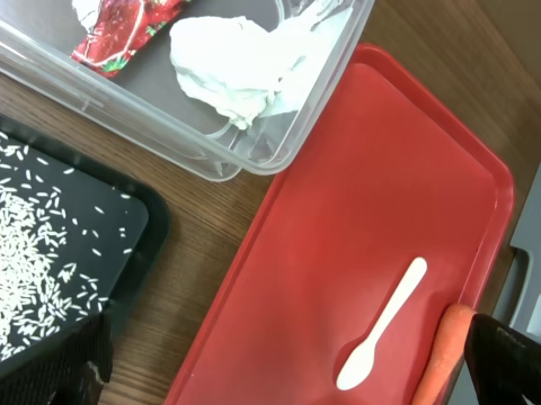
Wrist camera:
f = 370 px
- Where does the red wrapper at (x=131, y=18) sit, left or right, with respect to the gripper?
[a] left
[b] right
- a
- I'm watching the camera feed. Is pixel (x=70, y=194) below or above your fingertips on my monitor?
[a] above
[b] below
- a
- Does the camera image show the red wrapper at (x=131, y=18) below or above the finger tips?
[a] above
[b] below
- a
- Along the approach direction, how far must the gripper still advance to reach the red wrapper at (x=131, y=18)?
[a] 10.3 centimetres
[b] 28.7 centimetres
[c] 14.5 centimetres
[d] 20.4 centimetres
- d
